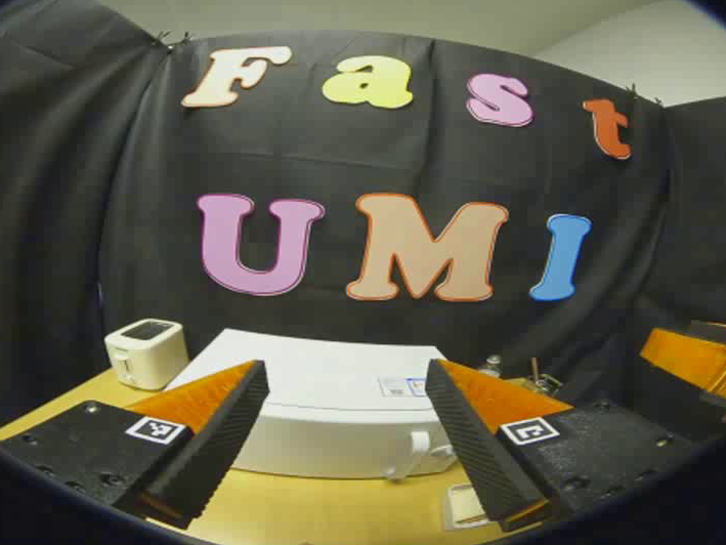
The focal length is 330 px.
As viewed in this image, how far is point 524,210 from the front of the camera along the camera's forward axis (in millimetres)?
676

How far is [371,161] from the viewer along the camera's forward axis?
0.656 meters

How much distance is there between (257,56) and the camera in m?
0.606

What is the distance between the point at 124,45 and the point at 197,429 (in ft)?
3.465

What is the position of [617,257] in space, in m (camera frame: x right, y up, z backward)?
(0.627, 0.018, -0.625)

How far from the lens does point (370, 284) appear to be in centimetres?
68.4

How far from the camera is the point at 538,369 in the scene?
28.54 inches

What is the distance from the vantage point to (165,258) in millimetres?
686

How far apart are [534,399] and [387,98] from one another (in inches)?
28.08

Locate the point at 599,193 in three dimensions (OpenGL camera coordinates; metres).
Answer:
(0.594, 0.202, -0.637)

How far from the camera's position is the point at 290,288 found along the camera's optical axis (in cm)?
69.1

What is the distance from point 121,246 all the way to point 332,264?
0.557 m

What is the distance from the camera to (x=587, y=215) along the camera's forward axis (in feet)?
2.146

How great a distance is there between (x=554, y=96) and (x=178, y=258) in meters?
1.055

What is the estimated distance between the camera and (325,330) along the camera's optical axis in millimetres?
707

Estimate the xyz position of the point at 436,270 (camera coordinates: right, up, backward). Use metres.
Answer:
(0.157, 0.002, -0.686)

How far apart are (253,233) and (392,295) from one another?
335 mm

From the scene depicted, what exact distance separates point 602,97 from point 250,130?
3.115 ft
